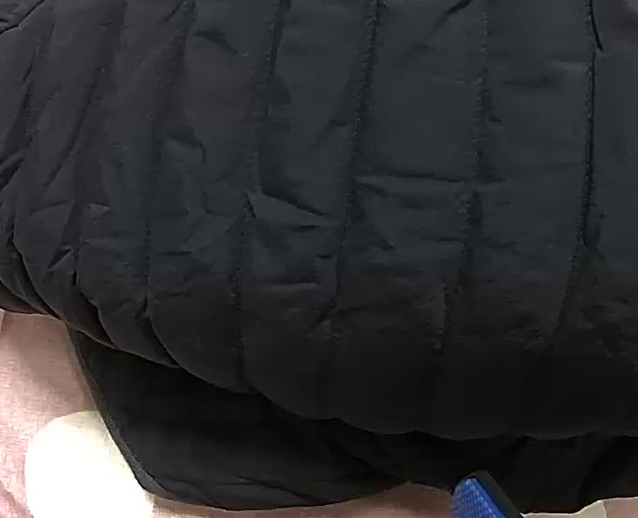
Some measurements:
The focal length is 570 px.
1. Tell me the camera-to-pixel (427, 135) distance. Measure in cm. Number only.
12.3
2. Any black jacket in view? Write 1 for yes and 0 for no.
1
